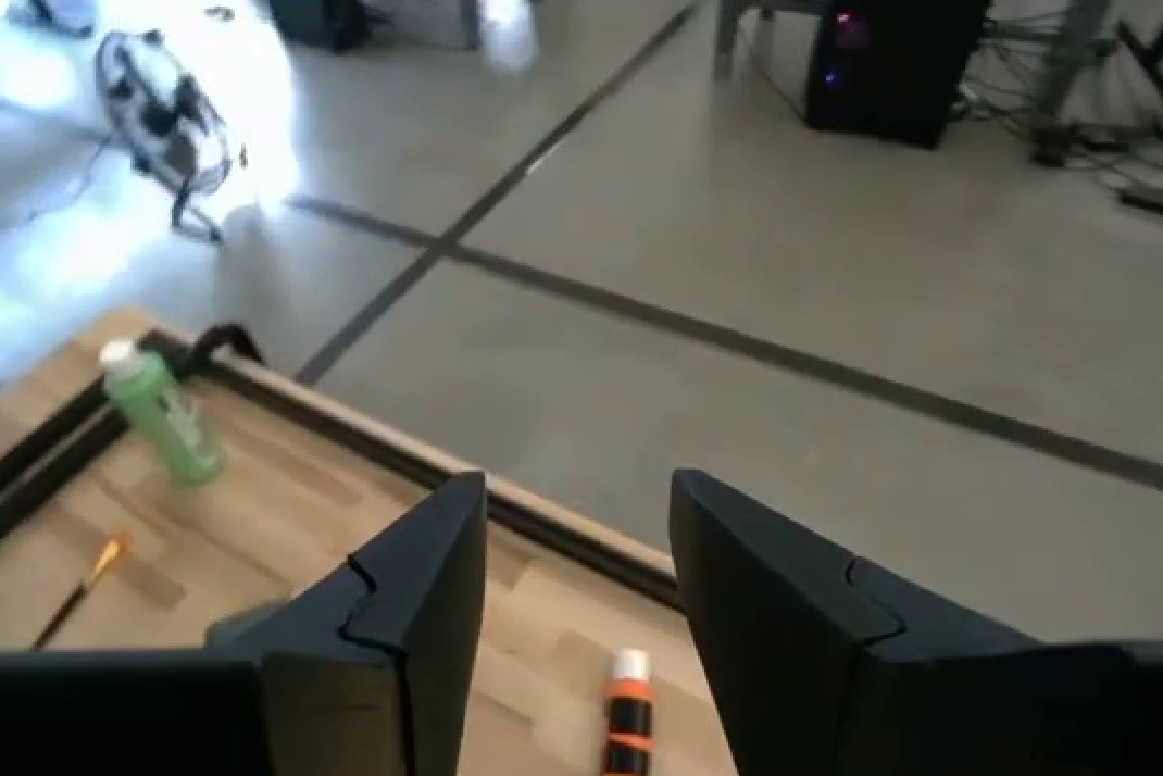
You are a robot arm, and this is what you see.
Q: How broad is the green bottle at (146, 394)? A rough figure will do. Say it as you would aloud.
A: fifty-three millimetres
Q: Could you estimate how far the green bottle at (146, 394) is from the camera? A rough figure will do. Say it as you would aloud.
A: five hundred ninety-eight millimetres
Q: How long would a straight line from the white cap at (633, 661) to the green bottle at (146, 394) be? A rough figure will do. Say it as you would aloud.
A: four hundred fifty-two millimetres
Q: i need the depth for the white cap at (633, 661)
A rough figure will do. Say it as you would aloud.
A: five hundred ten millimetres
